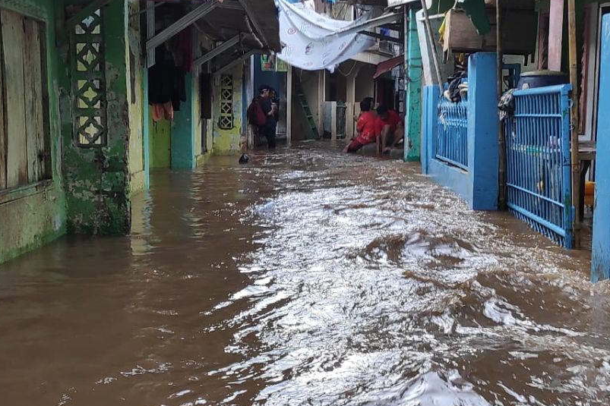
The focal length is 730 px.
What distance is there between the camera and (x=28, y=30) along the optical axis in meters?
6.39

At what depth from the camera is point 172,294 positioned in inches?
199

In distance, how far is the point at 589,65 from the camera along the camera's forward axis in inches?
422

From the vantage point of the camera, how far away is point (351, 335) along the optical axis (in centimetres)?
415

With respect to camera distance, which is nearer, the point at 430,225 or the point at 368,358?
the point at 368,358

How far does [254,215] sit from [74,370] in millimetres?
5353

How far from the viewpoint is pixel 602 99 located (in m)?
5.21

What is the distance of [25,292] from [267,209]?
15.0ft

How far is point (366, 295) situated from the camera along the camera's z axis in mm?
5009

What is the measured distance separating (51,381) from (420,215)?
581 centimetres

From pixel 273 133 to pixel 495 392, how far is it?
64.5 feet

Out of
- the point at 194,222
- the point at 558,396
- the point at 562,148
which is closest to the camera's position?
the point at 558,396

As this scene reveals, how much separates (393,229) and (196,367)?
4178mm

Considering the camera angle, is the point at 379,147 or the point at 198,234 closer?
the point at 198,234

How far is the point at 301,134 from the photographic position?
29282 millimetres

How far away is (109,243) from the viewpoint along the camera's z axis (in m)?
6.80

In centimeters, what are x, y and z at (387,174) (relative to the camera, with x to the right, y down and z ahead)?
(158, -55, 1415)

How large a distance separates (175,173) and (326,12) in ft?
62.7

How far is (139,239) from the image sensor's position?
278 inches

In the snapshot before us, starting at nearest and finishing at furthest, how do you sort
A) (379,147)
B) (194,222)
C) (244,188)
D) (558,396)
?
1. (558,396)
2. (194,222)
3. (244,188)
4. (379,147)

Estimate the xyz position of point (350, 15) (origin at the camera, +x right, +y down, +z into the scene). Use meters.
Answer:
(1.95, -8.07, 31.78)

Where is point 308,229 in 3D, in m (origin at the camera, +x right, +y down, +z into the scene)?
(0.03, 0.28, 7.76)

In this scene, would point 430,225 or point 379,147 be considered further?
point 379,147
